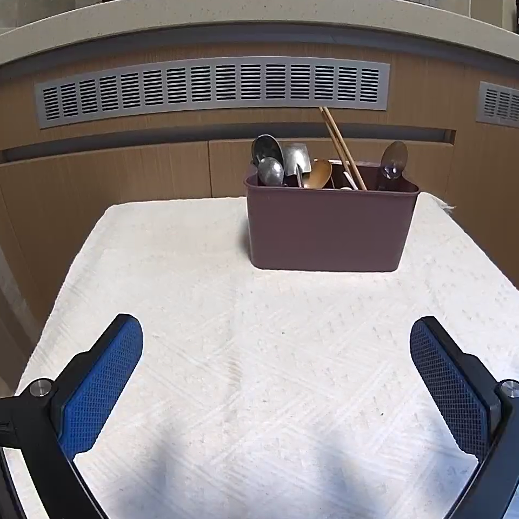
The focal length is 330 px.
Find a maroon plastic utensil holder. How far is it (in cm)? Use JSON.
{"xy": [299, 228], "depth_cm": 34.9}
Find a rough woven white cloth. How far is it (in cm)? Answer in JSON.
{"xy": [274, 419], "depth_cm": 21.6}
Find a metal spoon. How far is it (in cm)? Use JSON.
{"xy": [272, 173], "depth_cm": 37.3}
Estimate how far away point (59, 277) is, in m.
0.599
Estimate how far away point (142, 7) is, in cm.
36.8
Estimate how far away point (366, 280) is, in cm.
36.1
